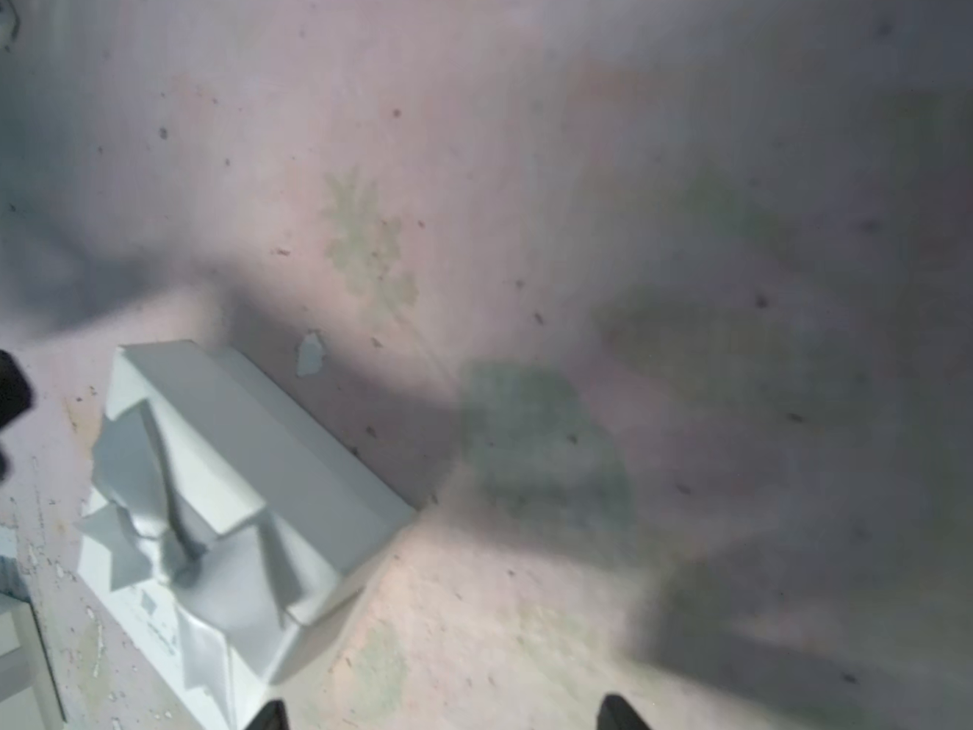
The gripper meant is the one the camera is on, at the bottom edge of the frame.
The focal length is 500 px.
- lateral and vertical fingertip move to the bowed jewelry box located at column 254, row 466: Left 0.038 m / up 0.035 m
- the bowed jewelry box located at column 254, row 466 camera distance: 0.105 m
